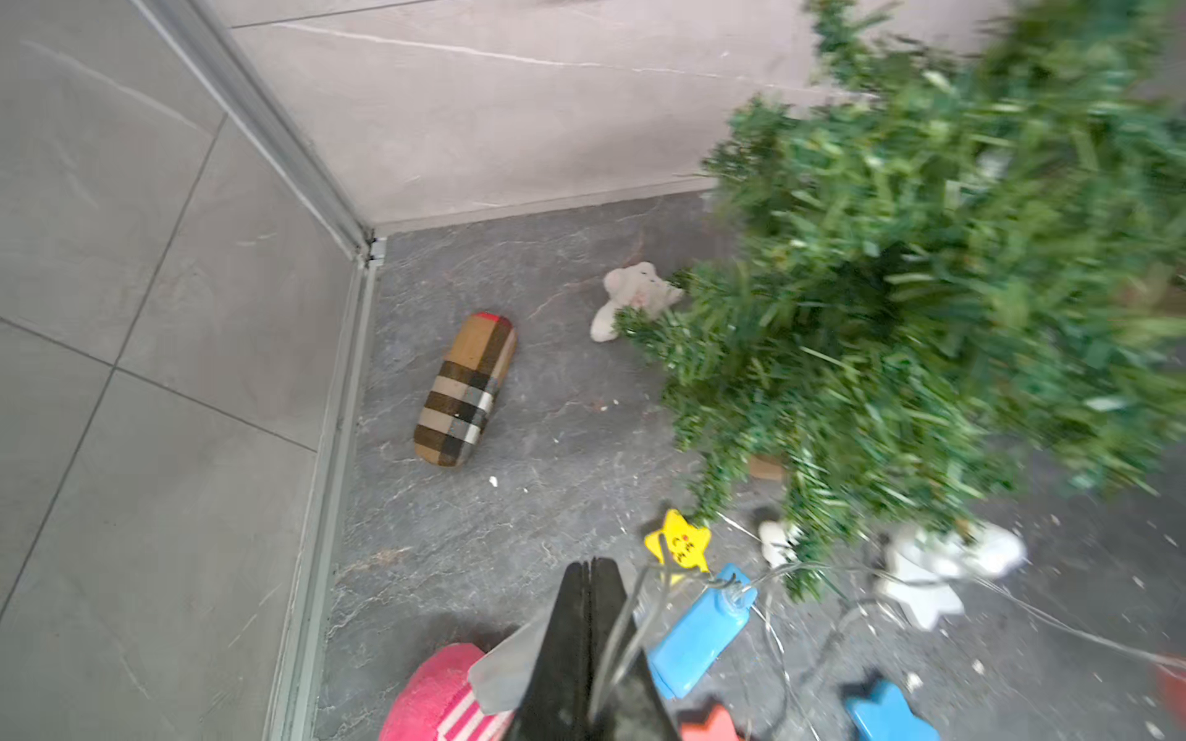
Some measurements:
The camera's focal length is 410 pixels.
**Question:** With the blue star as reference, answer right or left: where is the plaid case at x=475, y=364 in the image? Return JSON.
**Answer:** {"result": "left"}

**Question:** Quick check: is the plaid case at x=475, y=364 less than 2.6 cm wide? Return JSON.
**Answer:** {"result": false}

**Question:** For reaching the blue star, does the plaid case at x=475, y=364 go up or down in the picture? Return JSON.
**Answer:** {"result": "down"}

